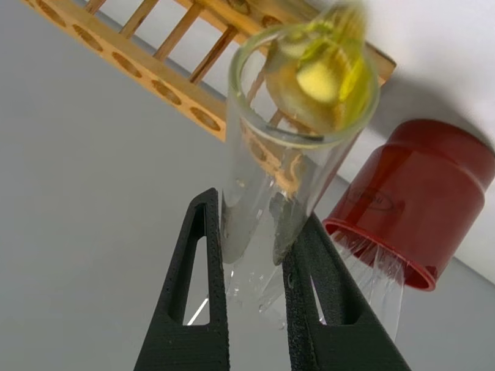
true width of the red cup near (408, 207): 7.5 cm
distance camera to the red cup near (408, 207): 23.4 cm
